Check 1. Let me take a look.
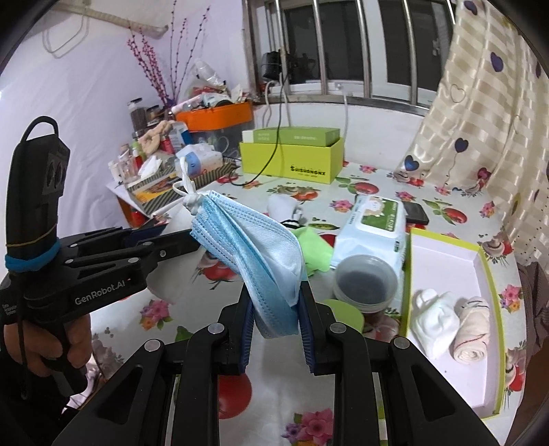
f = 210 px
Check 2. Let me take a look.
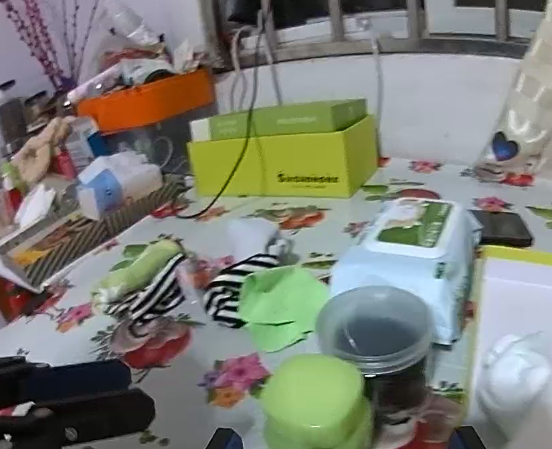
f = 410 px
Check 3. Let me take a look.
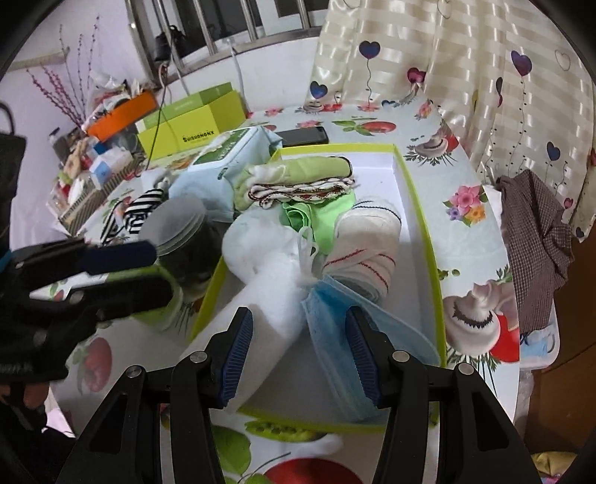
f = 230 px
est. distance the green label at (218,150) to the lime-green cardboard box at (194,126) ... 28.9 centimetres.
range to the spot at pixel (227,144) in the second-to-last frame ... 62.5 centimetres.
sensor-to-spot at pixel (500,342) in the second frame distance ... 21.7 centimetres.
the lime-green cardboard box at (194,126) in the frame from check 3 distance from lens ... 42.8 centimetres.
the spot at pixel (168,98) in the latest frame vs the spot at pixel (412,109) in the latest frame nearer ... The spot at pixel (412,109) in the latest frame.
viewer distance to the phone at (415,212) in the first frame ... 36.7 centimetres.
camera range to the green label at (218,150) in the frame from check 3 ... 24.0 centimetres.
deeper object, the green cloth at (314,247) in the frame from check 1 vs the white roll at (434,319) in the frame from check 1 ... The green cloth.
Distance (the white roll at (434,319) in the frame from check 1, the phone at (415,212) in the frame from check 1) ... 28.9 centimetres.
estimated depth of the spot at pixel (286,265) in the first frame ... 11.1 centimetres.
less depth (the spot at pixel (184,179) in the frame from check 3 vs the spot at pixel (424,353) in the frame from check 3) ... The spot at pixel (424,353) in the frame from check 3.
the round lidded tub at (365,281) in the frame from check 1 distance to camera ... 19.8 centimetres.
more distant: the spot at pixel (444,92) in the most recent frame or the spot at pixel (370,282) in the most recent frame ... The spot at pixel (444,92) in the most recent frame.
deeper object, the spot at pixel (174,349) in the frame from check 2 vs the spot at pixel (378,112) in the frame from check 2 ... The spot at pixel (378,112) in the frame from check 2.
